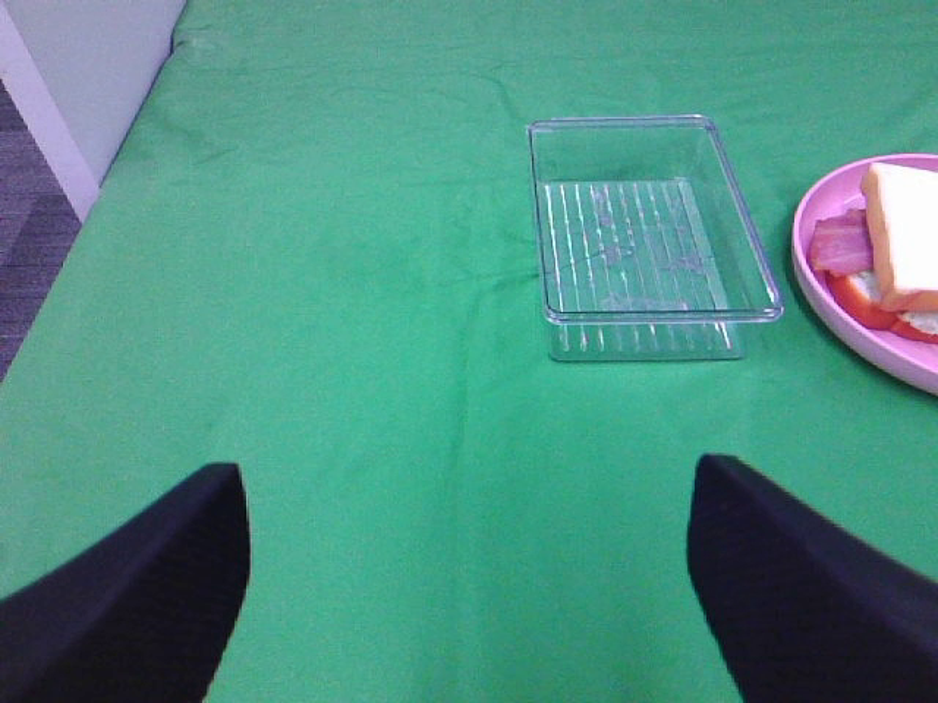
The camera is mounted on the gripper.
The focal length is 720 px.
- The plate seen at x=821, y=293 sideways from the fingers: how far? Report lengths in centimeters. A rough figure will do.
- Something like 22 cm right.
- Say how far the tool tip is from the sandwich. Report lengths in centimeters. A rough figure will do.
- Around 40 cm, I'd say.
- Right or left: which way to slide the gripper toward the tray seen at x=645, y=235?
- The answer is right.
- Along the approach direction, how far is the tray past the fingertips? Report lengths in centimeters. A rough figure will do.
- Approximately 40 cm.
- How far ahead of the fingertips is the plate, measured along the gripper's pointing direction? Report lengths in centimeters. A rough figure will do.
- Approx. 31 cm.
